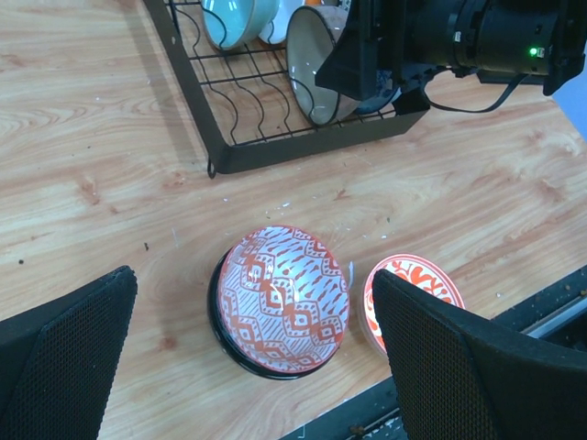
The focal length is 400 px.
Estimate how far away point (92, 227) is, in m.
0.382
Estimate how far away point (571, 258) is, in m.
0.546
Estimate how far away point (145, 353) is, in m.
0.352
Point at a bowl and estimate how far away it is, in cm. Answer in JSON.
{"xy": [257, 289], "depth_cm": 32.3}
